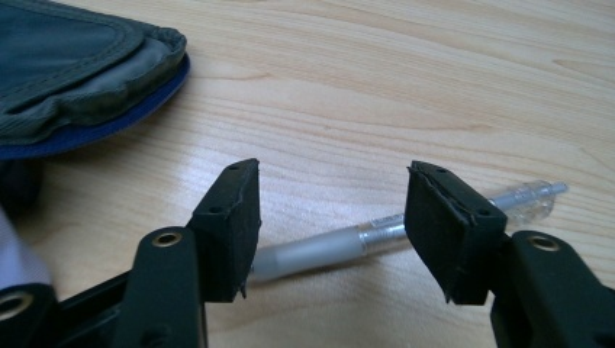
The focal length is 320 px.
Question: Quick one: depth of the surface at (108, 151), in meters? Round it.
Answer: 0.14 meters

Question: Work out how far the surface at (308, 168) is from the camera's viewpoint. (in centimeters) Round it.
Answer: 14 centimeters

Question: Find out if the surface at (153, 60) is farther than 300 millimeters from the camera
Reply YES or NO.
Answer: NO

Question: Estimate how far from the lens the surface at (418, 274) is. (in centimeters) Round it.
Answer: 12 centimeters

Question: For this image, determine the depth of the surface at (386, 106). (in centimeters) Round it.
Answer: 16 centimeters

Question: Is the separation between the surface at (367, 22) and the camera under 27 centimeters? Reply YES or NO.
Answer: YES

